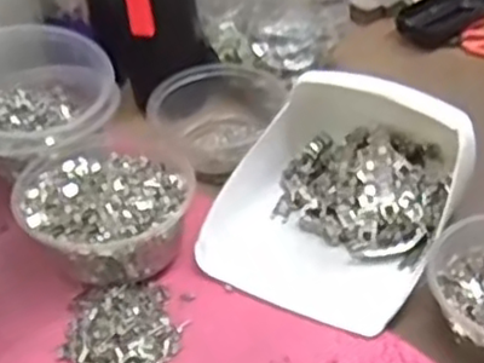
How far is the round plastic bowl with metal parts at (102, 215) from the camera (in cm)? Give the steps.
Edge pixels: (9, 199), (192, 199)
Real size: about 12.7 cm
Apparent size = 192 - 9 = 183 px
Focal length: about 780 px
Distance from the camera = focal length * real size / apparent size = 780 * 12.7 / 183 = 54.1 cm
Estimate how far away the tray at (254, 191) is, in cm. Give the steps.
Edge pixels: (399, 83), (285, 310)
Real size: about 17.8 cm
Apparent size = sqrt((399 - 285)^2 + (310 - 83)^2) = 254 px
Distance from the camera = focal length * real size / apparent size = 780 * 17.8 / 254 = 54.7 cm
